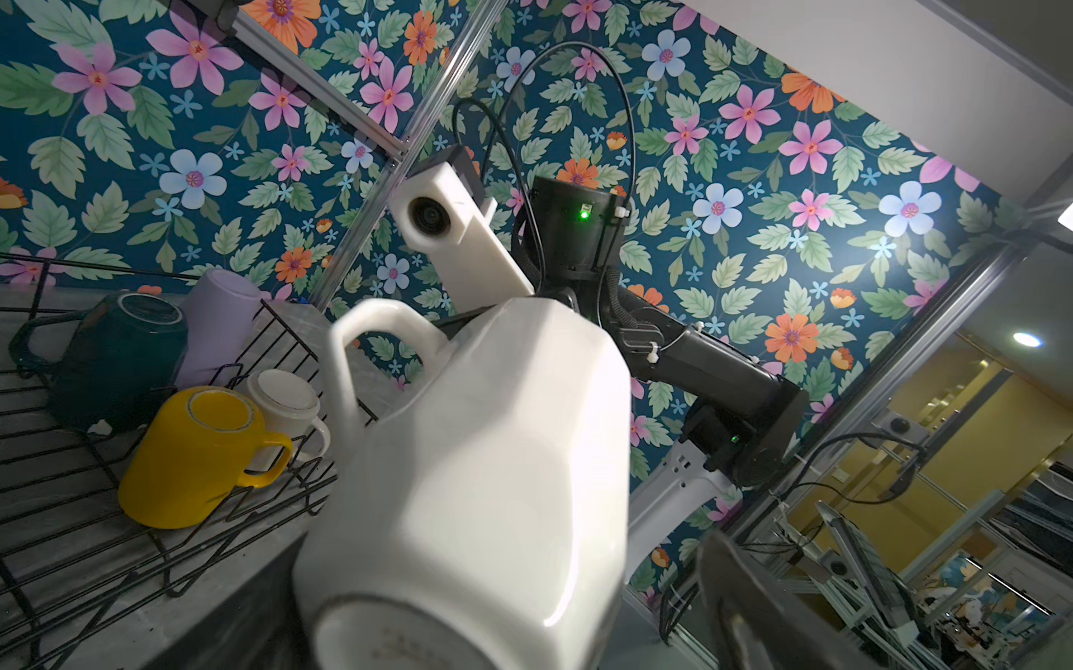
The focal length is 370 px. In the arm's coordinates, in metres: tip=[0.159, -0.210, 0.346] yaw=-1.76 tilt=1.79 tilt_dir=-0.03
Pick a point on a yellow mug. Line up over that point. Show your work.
Yellow mug: at (203, 440)
Going straight down, the gripper lands at: (511, 555)
Offset right in the picture ~ -0.169 m
Offset up in the picture ~ 0.210 m
Picture right, in the arm's axes = (cos(yaw), sin(yaw)) = (cos(-1.76), sin(-1.76)) = (-0.188, -0.982)
Picture up, in the arm's axes = (-sin(yaw), cos(yaw)) = (0.982, -0.188)
Move = offset right * picture right + offset up * picture up = -0.169 * (-0.188, -0.982) + 0.210 * (0.982, -0.188) = (0.238, 0.126) m
New position = tip + move = (0.159, -0.210) + (0.238, 0.126) = (0.397, -0.084) m
Length of the move = sqrt(0.238**2 + 0.126**2) = 0.269 m
Lined up to begin with (within 0.02 m)? 0.269 >= 0.02, so no
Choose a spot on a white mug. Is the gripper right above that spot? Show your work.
White mug: at (281, 394)
Going straight down, the gripper lands at: (511, 555)
Offset right in the picture ~ -0.172 m
Offset up in the picture ~ 0.331 m
Picture right, in the arm's axes = (cos(yaw), sin(yaw)) = (cos(-1.76), sin(-1.76)) = (-0.188, -0.982)
Picture up, in the arm's axes = (-sin(yaw), cos(yaw)) = (0.982, -0.188)
Move = offset right * picture right + offset up * picture up = -0.172 * (-0.188, -0.982) + 0.331 * (0.982, -0.188) = (0.357, 0.107) m
New position = tip + move = (0.159, -0.210) + (0.357, 0.107) = (0.516, -0.103) m
Length of the move = sqrt(0.357**2 + 0.107**2) = 0.373 m
Lined up (within 0.02 m)? 0.373 >= 0.02, so no
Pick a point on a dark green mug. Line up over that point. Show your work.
Dark green mug: at (113, 373)
Going straight down, the gripper lands at: (511, 555)
Offset right in the picture ~ -0.278 m
Offset up in the picture ~ 0.248 m
Picture right, in the arm's axes = (cos(yaw), sin(yaw)) = (cos(-1.76), sin(-1.76)) = (-0.188, -0.982)
Picture up, in the arm's axes = (-sin(yaw), cos(yaw)) = (0.982, -0.188)
Move = offset right * picture right + offset up * picture up = -0.278 * (-0.188, -0.982) + 0.248 * (0.982, -0.188) = (0.296, 0.226) m
New position = tip + move = (0.159, -0.210) + (0.296, 0.226) = (0.455, 0.016) m
Length of the move = sqrt(0.296**2 + 0.226**2) = 0.372 m
Lined up to begin with (within 0.02 m)? 0.372 >= 0.02, so no
